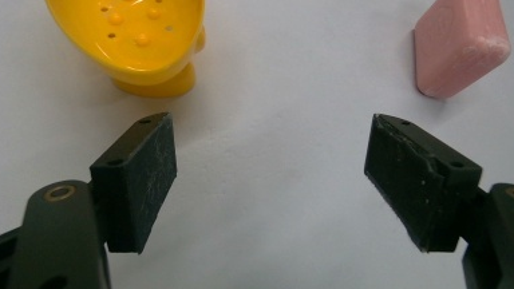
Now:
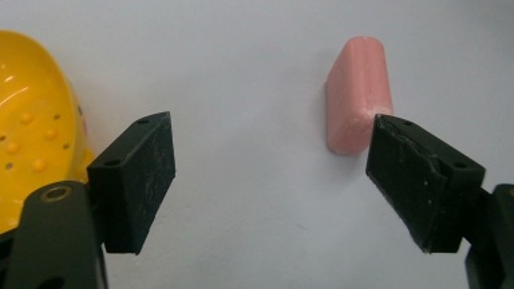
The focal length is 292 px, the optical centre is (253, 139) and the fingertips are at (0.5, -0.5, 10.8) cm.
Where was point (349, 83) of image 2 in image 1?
[461, 15]
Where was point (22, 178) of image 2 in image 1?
[125, 49]
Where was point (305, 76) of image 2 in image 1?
[393, 21]
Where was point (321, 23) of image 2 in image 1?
out of view
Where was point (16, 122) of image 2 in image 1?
out of view
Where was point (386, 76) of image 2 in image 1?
[500, 14]
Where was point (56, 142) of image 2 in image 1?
[159, 22]
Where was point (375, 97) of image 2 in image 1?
[492, 28]
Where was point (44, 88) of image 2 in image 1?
out of view
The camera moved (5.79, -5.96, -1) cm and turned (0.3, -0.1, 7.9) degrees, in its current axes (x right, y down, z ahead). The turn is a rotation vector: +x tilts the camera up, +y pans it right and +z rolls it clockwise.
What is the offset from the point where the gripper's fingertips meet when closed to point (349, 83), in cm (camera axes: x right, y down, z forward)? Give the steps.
Same point in image 1: (461, 15)
Lens distortion: small
Without the rotation = (461, 15) rotated by (-0.3, 0.1, -7.9) degrees = (442, -11)
Parallax in y = -11 - 83 = -94 px
Pixels from centre = -11 - 139 = -150 px
Depth = (focal length * move down - pixels from centre * move ahead) / parallax = (292 * (-5.96) - (-150) * (-1)) / (-94) = (-1740.32 - 150) / (-94) = -1890.32 / (-94) = 20.1 cm
Right of the camera = (x - centre x) * depth / focal length = (349 - 253) * 20.1 / 292 = 6.6 cm
Down from the camera = (y - centre y) * depth / focal length = (83 - 139) * 20.1 / 292 = -3.9 cm
Offset = (right, down, depth) - fingertips = (6.6, -3.9, 20.1) - (0.5, -0.5, 10.8) = (6.1, -3.4, 9.3) cm
Between the fingers? no
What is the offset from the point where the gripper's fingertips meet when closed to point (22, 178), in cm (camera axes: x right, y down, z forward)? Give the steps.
Same point in image 1: (125, 49)
Lens distortion: small
Without the rotation = (125, 49) rotated by (-0.3, 0.1, -7.9) degrees = (115, 69)
Parallax in y = 69 - 178 = -109 px
Pixels from centre = 69 - 139 = -70 px
Depth = (focal length * move down - pixels from centre * move ahead) / parallax = (292 * (-5.96) - (-70) * (-1)) / (-109) = (-1740.32 - 70) / (-109) = -1810.32 / (-109) = 16.6 cm
Right of the camera ~ -13.3 cm
Down from the camera ~ 2.3 cm
Offset = (right, down, depth) - fingertips = (-13.3, 2.3, 16.6) - (0.5, -0.5, 10.8) = (-13.8, 2.8, 5.8) cm
Between the fingers? no
